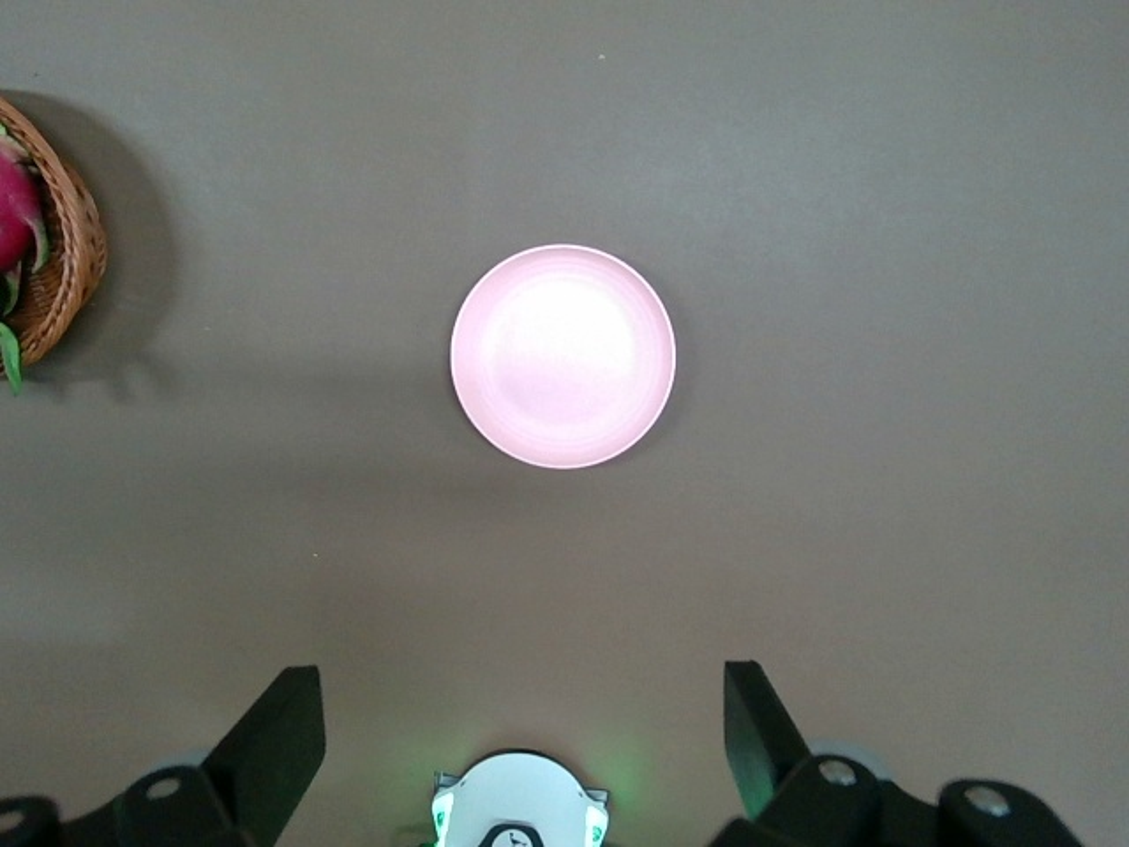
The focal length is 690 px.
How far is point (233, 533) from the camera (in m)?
0.665
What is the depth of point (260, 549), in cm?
66.8
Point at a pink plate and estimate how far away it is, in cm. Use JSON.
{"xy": [561, 343], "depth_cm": 60.5}
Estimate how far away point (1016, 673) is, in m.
0.671
